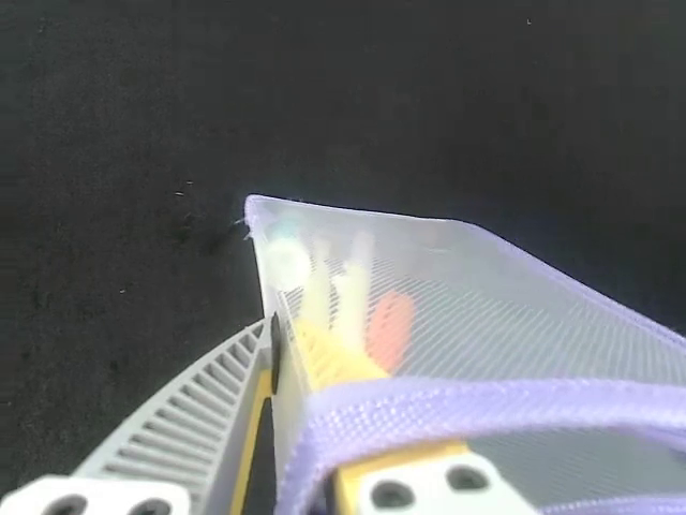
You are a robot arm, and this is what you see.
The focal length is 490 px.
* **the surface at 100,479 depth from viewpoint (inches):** 3.1
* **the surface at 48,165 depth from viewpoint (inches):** 10.7
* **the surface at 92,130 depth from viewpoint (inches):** 10.9
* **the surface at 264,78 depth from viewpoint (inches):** 11.5
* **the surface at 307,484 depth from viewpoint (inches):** 3.4
